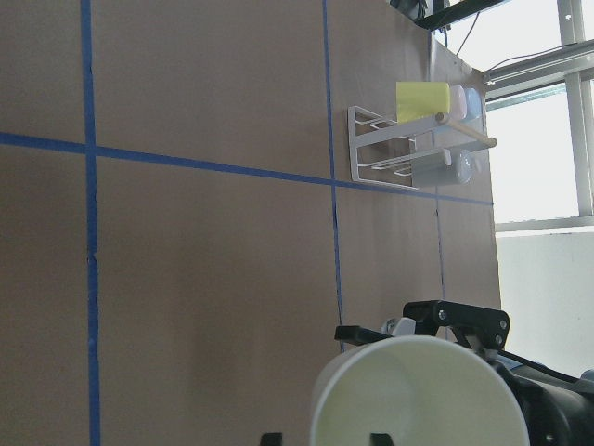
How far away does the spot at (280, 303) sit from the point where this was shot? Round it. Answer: About 60 cm from the camera.
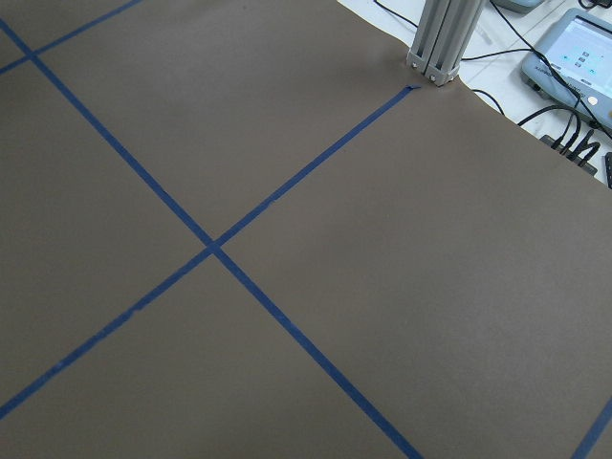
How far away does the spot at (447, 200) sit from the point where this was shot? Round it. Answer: About 52 cm from the camera.
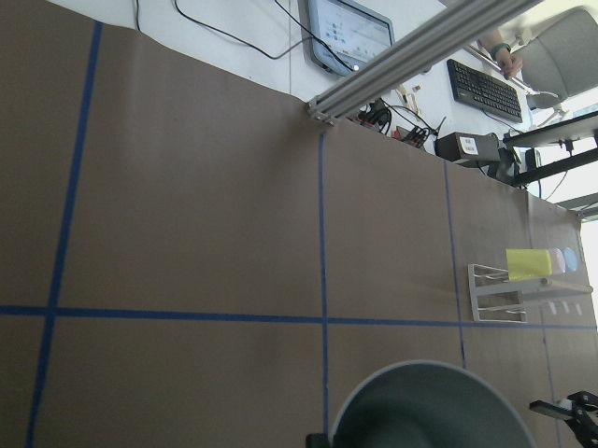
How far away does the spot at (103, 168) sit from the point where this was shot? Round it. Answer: About 55 cm from the camera.
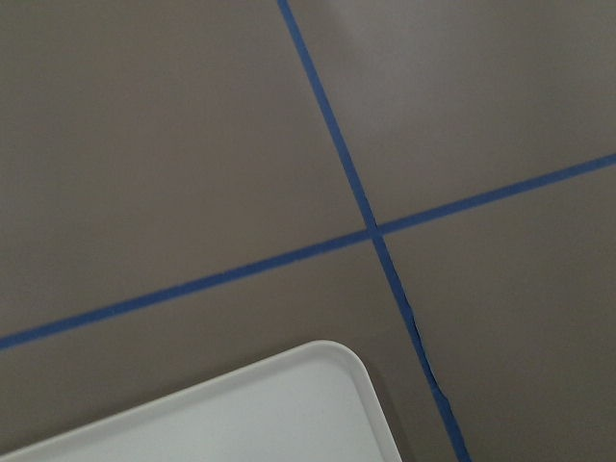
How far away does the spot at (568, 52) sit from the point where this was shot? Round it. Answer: About 45 cm from the camera.
